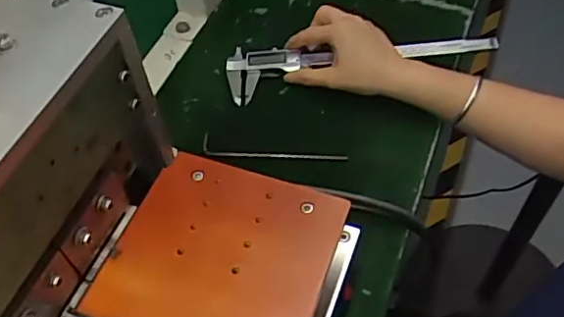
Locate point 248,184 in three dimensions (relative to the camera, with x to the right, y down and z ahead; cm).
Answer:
(-2.4, 1.9, 40.5)

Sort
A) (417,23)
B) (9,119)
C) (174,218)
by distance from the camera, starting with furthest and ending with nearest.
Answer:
(417,23), (174,218), (9,119)

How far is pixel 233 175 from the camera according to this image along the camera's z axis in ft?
1.36

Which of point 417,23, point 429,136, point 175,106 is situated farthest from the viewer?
point 417,23

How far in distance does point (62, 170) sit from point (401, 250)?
0.990 feet

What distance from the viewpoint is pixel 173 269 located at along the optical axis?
37.1 cm

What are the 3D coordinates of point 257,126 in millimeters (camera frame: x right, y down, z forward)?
(-25, -33, 581)

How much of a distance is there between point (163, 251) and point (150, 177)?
67 millimetres

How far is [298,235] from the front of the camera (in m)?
0.38

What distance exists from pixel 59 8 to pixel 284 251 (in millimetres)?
205

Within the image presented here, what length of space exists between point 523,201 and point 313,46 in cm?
56.1

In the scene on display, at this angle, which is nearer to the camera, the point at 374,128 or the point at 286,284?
the point at 286,284

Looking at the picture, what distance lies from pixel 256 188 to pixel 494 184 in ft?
2.41

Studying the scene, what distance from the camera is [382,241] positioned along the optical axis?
49.7cm

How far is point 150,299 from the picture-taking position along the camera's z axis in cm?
35.9

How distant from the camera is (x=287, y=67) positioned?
0.62 m

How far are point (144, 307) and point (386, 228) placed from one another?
0.23 meters

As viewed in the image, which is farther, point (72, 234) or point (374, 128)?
point (374, 128)

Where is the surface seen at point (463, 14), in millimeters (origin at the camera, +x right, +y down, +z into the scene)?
(218, -174, 679)

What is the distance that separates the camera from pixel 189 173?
414 mm

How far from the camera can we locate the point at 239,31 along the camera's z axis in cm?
69.1

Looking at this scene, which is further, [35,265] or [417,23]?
[417,23]

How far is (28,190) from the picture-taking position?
292 mm
